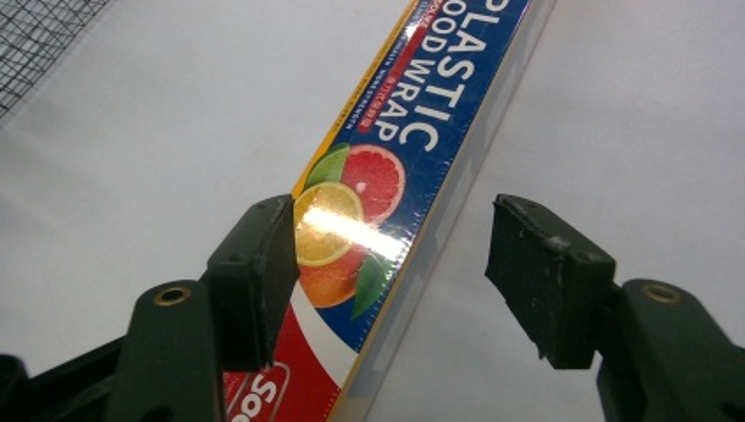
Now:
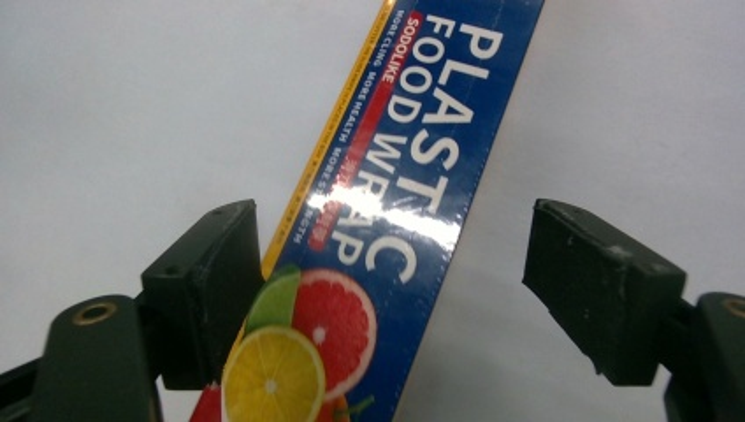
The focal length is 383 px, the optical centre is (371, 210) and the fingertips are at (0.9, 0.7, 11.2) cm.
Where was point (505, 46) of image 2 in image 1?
[512, 2]
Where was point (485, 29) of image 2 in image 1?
out of view
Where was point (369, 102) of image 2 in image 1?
[408, 40]
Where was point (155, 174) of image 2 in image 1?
[232, 128]
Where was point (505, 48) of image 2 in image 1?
[512, 3]
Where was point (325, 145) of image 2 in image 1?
[374, 69]
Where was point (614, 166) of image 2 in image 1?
[612, 118]
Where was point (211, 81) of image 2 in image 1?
[284, 63]
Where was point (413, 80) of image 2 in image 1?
[442, 25]
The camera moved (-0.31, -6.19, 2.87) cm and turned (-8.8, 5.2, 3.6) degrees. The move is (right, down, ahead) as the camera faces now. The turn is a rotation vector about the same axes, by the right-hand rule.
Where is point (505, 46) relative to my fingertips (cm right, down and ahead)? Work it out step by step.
Same point in image 1: (512, 2)
Lens distortion: small
Corrected for the turn = (512, 2) rotated by (8.8, -5.2, -3.6) degrees = (470, -82)
Disparity in y = -82 - 46 = -128 px
Pixels from centre = -82 - 210 = -292 px
Depth = (focal length · move down - pixels from centre · move ahead) / disparity = (383 · (-6.19) - (-292) · 2.87) / (-128) = (-2370.77 - (-838.04)) / (-128) = -1532.73 / (-128) = 12.0 cm
Right of the camera = (x - centre x) · depth / focal length = (505 - 371) · 12.0 / 383 = 4.2 cm
Down from the camera = (y - centre y) · depth / focal length = (46 - 210) · 12.0 / 383 = -5.1 cm
Offset = (right, down, depth) - fingertips = (4.2, -5.1, 12.0) - (0.9, 0.7, 11.2) = (3.3, -5.8, 0.8) cm
Between the fingers? no
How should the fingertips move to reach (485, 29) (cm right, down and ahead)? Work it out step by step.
Same point in image 1: out of view, so can't triangulate
Estimated depth ≈ 12.1 cm
Right of the camera = (x - centre x) · depth / focal length = (485 - 371) · 12.1 / 383 = 3.6 cm
Down from the camera = (y - centre y) · depth / focal length = (29 - 210) · 12.1 / 383 = -5.7 cm
Offset = (right, down, depth) - fingertips = (3.6, -5.7, 12.1) - (0.9, 0.7, 11.2) = (2.7, -6.4, 0.9) cm
Between the fingers? no
